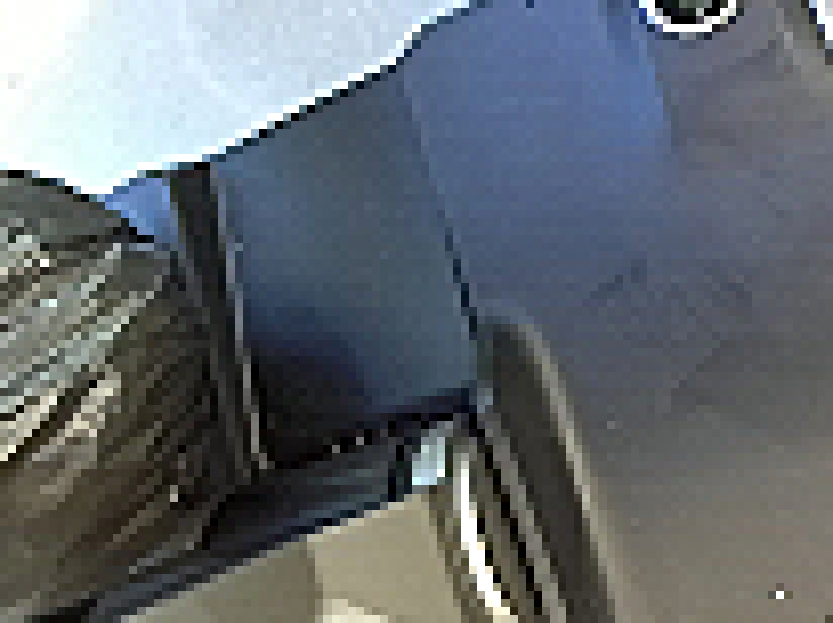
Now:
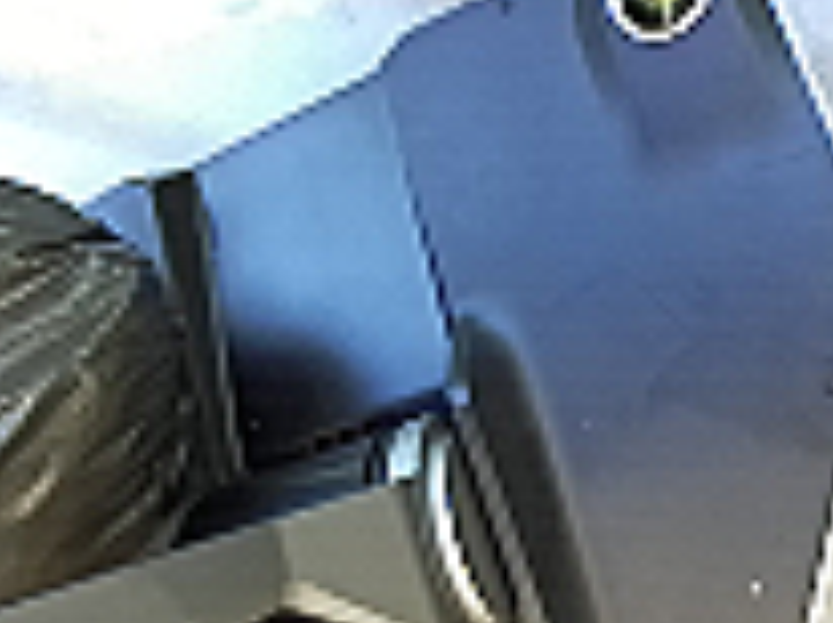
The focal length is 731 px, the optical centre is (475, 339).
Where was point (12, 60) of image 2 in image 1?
hidden
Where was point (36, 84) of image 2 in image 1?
hidden
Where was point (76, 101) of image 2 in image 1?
hidden
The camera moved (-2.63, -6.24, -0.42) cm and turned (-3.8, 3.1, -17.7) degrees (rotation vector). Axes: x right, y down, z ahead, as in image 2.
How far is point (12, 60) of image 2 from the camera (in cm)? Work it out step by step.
Same point in image 1: hidden, so can't triangulate
Estimated depth ≈ 87.3 cm
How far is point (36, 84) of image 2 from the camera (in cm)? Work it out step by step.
Same point in image 1: hidden, so can't triangulate
Estimated depth ≈ 86.5 cm
